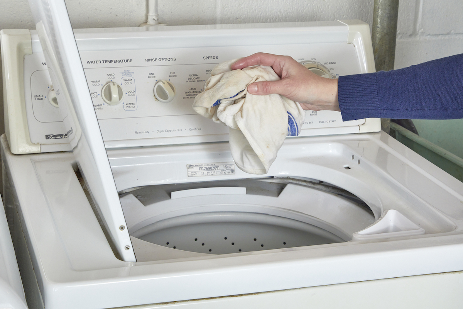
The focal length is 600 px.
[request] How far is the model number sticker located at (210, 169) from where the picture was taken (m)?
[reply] 1.038m
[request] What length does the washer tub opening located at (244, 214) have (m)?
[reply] 0.425m
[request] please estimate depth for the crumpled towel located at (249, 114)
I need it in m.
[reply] 0.900m
